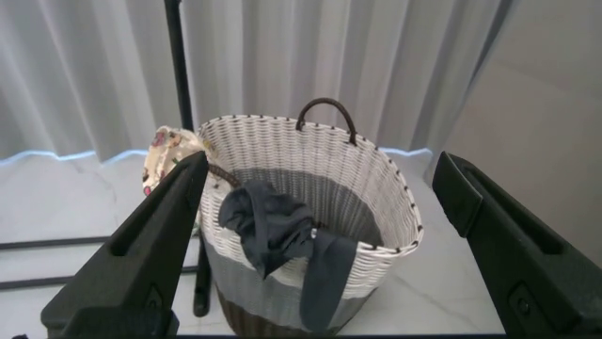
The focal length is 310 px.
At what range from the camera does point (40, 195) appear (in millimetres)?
1072

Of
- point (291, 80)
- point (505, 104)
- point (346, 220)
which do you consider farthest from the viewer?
point (291, 80)

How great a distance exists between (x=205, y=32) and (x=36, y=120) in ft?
2.553

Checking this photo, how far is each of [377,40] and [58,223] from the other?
131.8 centimetres

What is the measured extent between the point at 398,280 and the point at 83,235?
0.983m

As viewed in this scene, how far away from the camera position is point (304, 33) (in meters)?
1.150

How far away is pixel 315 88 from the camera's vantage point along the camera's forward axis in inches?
51.08

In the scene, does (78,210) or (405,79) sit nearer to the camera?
(78,210)

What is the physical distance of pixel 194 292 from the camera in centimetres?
80.2

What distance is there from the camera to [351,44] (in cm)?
119.3

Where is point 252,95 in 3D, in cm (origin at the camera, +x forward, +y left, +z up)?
(123.9, 17.6, 29.3)

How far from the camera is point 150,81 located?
3.837 ft

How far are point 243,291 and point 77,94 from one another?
3.429ft

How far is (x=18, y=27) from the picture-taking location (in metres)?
1.018

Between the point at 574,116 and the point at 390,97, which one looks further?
the point at 390,97

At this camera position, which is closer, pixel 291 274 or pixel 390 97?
pixel 291 274

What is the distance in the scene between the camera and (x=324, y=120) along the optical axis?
53.75 inches

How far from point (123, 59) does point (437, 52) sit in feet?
4.111

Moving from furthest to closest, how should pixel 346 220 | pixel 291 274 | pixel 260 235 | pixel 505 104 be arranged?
pixel 505 104 → pixel 346 220 → pixel 291 274 → pixel 260 235

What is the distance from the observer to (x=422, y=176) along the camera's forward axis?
1363mm

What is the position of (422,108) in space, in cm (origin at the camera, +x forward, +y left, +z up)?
(142.6, -60.2, 27.7)

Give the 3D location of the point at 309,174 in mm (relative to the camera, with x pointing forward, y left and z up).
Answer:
(768, -35, -18)

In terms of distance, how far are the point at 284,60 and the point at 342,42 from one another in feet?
0.779
